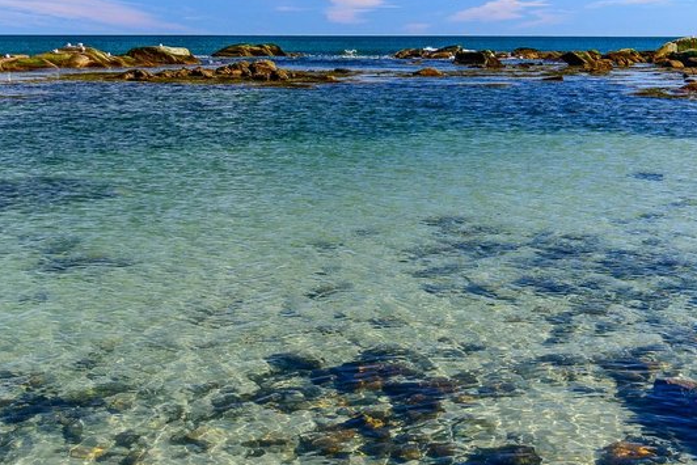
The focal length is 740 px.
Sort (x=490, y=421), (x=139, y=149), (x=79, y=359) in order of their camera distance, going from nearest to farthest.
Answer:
(x=490, y=421) < (x=79, y=359) < (x=139, y=149)

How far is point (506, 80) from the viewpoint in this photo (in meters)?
67.6

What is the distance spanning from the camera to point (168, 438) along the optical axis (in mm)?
8246

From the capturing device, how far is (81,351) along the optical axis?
10.5 metres

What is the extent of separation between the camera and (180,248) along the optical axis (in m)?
15.5

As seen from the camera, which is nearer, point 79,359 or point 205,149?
point 79,359

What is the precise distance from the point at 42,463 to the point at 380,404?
11.8 feet

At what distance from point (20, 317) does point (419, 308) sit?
6.14 meters

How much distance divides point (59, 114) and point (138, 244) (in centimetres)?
2808

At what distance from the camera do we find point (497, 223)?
17.4m

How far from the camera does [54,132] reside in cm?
3349

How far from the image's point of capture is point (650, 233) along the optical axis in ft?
53.4

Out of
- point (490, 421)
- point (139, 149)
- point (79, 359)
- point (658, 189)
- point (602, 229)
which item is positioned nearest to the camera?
point (490, 421)

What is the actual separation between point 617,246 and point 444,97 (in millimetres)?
38063

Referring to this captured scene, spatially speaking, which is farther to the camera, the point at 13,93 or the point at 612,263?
the point at 13,93

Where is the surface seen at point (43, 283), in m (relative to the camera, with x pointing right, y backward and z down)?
(-5.23, -13.38, 0.85)

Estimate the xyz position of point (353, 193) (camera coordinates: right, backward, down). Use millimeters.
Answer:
(193, -20834, -1139)

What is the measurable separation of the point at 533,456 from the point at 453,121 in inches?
1286

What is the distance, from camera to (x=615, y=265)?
548 inches

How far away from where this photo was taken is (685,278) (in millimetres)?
13105

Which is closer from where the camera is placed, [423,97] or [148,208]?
[148,208]

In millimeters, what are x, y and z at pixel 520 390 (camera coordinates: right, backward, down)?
(2134, -9024, 1925)

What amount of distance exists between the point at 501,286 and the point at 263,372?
4963mm
